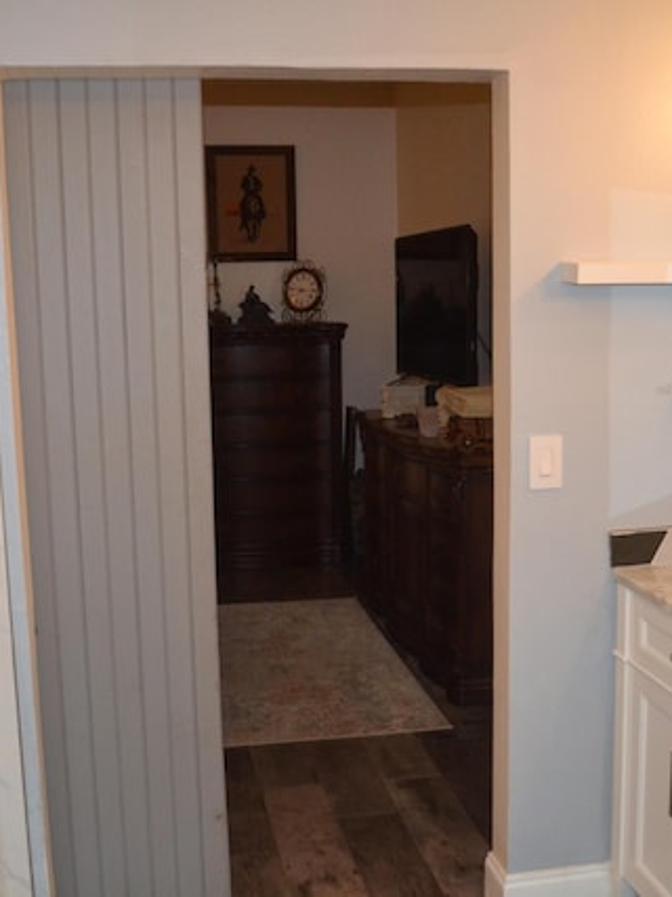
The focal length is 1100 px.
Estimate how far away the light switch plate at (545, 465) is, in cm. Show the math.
Edges: (546, 434), (546, 490)
True span ≈ 13.2 cm
Span in the image = 490 − 434 = 56 px
Depth = focal length × true span ÷ span in the image = 1100 × 13.2 ÷ 56 = 259.3 cm
